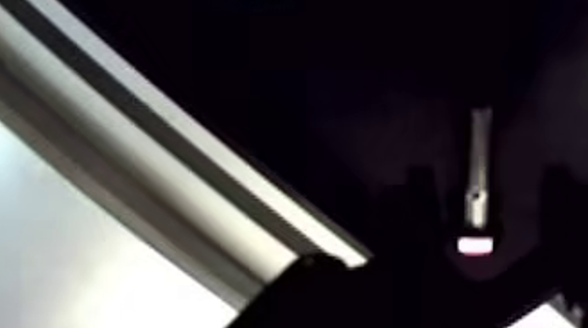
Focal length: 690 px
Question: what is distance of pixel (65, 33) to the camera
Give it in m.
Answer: 0.217 m

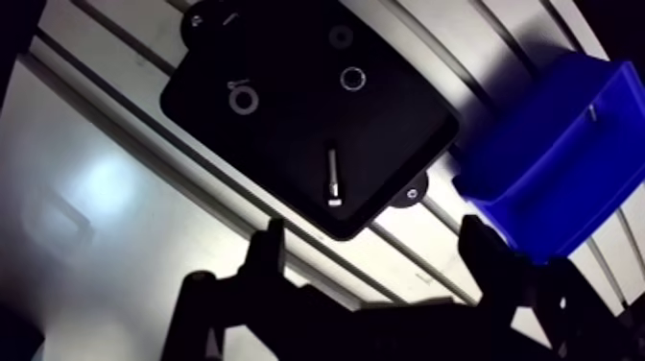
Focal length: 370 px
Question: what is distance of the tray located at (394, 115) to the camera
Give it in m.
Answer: 0.280 m

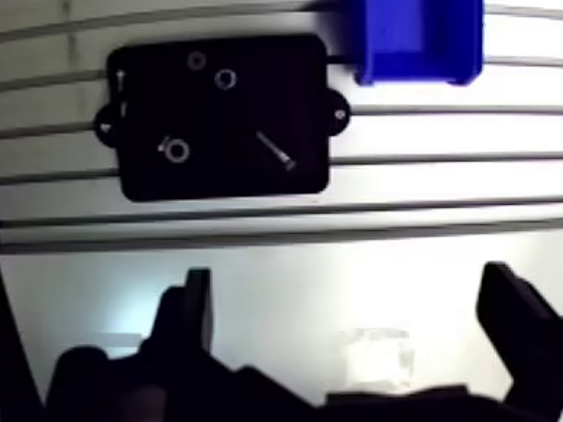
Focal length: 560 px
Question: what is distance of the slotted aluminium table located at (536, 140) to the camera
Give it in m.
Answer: 0.534 m

